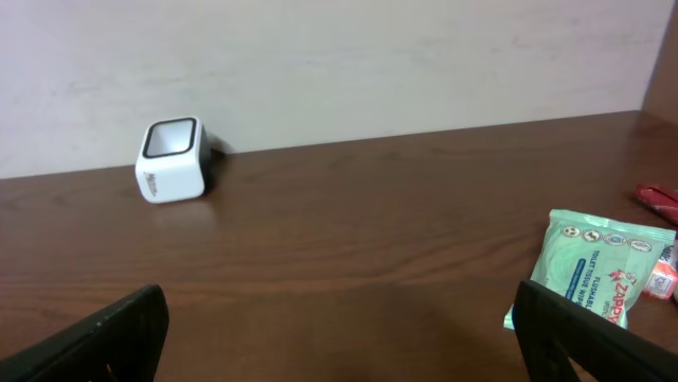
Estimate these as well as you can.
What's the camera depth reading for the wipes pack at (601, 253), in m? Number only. 0.258
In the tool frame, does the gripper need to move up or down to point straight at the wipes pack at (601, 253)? down
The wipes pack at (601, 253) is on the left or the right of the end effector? right
